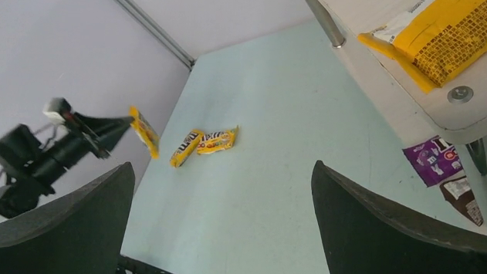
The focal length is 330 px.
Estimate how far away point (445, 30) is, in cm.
18.5
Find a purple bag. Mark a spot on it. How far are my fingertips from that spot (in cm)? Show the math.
Where the fingertips would meet: at (221, 172), depth ~ 14.9 cm
Purple bag: at (432, 157), depth ~ 43.7 cm
Forward = object depth - fingertip depth = 43.7 - 14.9 = 28.8 cm
Right of the fingertips ~ 27.7 cm
Down from the fingertips ~ 1.3 cm
Distance = sqrt(forward**2 + right**2 + down**2) = sqrt(28.8**2 + 27.7**2 + 1.3**2) = 40.0 cm
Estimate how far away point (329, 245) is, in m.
0.13
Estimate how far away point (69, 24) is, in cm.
94.5
